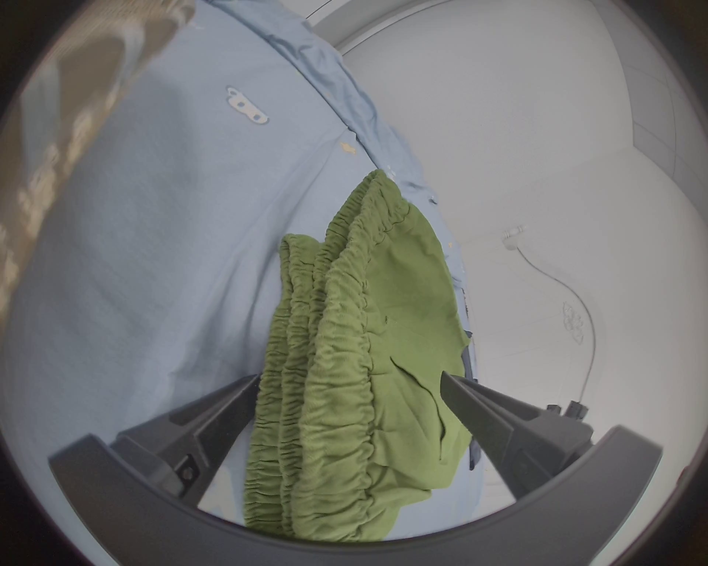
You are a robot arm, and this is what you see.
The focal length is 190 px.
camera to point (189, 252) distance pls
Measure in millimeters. 64mm
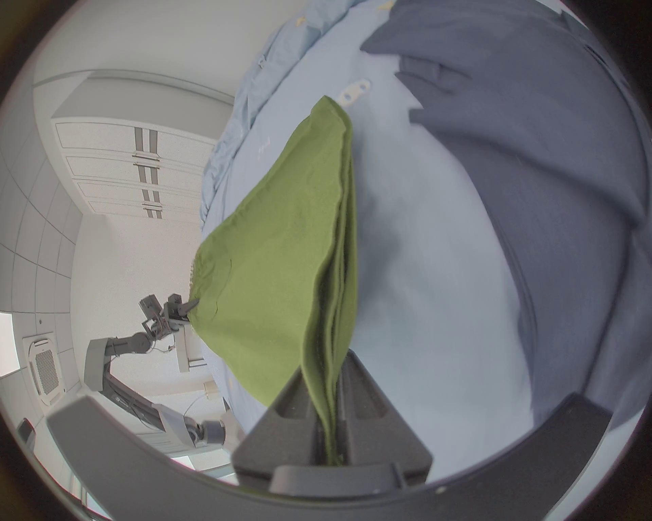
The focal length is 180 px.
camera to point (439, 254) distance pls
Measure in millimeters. 87mm
